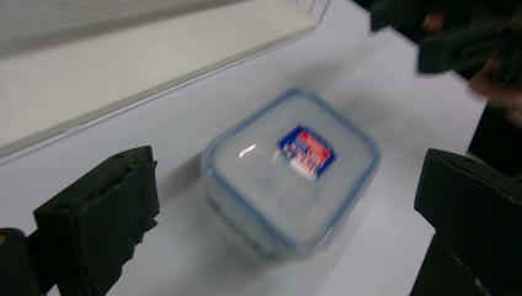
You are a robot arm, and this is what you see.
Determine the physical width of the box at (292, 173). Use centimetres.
9.4 cm

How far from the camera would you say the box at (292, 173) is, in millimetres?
172 mm

